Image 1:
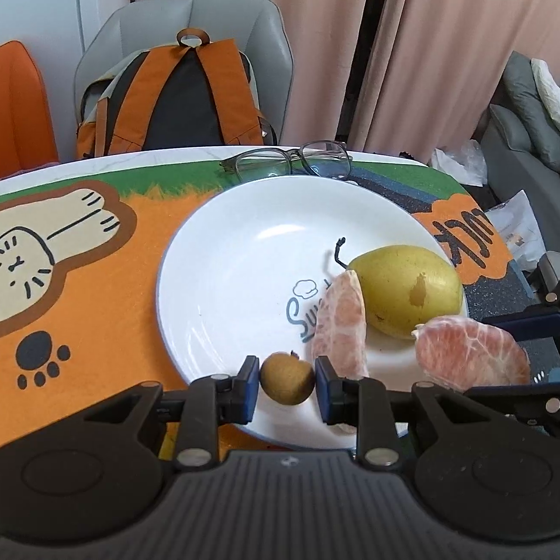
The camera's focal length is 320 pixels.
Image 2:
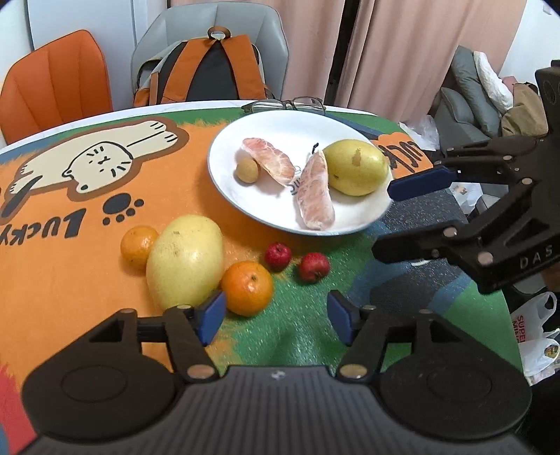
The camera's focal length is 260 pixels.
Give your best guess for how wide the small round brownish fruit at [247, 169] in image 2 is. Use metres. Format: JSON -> {"estimate_m": 0.025}
